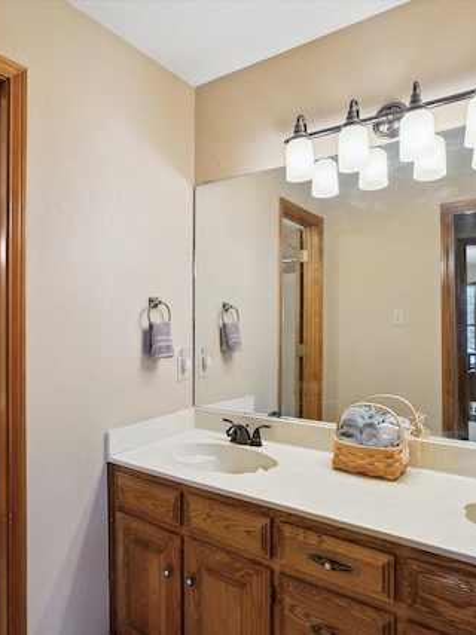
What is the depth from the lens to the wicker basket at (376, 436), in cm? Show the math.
Edges: (371, 401), (371, 477)
Actual size parallel to the image plane ≈ 25.6 cm
Size in the image = 477 − 401 = 76 px
Focal length ≈ 420 px
Depth = focal length × actual size ÷ size in the image = 420 × 25.6 ÷ 76 = 141.5 cm
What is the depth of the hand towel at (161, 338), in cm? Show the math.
Edges: (161, 321), (161, 358)
Actual size parallel to the image plane ≈ 16.3 cm
Size in the image = 358 − 321 = 37 px
Depth = focal length × actual size ÷ size in the image = 420 × 16.3 ÷ 37 = 185.0 cm
